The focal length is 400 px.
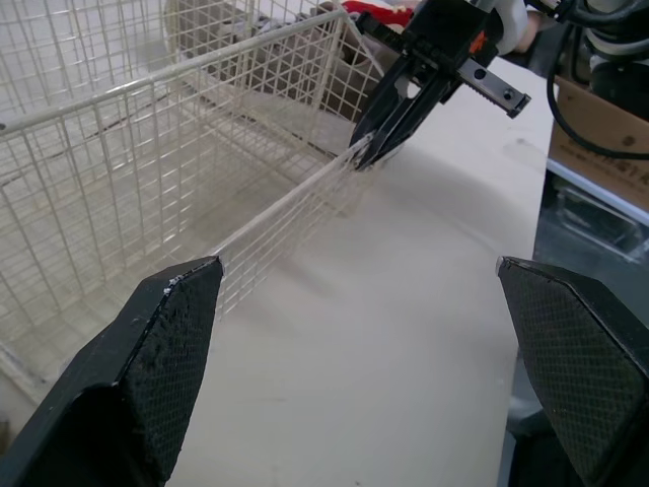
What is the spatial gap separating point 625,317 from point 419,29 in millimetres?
234

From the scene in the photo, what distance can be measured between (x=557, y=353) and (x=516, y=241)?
0.35 metres

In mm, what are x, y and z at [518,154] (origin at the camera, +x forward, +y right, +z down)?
(507, 244, -109)

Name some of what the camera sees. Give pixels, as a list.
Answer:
- cardboard box (608, 113)

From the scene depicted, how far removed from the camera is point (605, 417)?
0.207ft

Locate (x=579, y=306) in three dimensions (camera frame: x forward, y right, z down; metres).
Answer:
(0.069, 0.044, 0.012)

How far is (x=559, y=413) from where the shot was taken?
0.07 meters

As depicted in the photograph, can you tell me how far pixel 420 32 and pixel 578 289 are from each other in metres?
0.23

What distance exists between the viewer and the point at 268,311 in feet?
0.89

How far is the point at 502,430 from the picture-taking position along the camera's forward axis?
0.868 feet

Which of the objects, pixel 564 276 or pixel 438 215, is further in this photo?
pixel 438 215

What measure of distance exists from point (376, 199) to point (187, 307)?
309 mm

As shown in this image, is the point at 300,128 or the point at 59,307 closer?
the point at 59,307

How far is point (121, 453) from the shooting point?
2.32 inches

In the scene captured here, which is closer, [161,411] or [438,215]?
[161,411]

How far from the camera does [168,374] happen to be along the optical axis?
0.222ft

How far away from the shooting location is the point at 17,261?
0.24 metres

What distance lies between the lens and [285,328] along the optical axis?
10.52 inches
